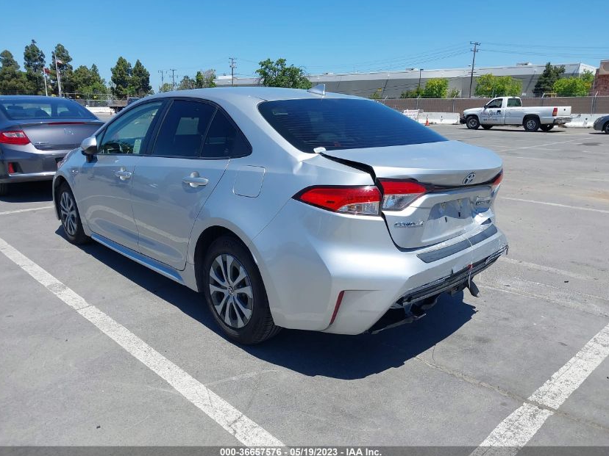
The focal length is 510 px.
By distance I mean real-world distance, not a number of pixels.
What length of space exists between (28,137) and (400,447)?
725cm

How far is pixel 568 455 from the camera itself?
8.22ft

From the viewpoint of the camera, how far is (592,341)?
3.67 meters

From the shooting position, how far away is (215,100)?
379 centimetres

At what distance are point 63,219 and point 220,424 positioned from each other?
411 centimetres

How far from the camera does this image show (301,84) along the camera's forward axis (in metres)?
67.8

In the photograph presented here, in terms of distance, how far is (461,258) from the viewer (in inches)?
126

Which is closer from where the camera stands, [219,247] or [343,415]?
[343,415]

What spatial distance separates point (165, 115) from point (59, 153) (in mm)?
4402

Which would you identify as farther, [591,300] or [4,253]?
[4,253]

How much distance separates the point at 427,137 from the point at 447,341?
4.92ft

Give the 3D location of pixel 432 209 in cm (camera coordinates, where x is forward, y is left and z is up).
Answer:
(304, -76, 11)

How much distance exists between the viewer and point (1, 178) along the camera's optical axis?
7729 mm

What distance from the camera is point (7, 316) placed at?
159 inches

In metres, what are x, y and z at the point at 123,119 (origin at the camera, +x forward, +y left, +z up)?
(4.78, 1.68, 1.01)

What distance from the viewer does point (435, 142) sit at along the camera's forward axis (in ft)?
12.3

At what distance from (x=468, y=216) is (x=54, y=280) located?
12.3 ft

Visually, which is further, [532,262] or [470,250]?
[532,262]

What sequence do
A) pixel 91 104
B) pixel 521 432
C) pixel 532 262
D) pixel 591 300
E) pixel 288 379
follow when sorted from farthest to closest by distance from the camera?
pixel 91 104
pixel 532 262
pixel 591 300
pixel 288 379
pixel 521 432

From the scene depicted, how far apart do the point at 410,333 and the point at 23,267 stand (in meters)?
3.87

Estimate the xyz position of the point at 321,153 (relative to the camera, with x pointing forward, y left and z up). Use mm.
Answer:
(3073, -99, 445)

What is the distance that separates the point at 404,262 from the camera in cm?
289

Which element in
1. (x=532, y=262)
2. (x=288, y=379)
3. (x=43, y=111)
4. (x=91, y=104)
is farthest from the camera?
(x=91, y=104)
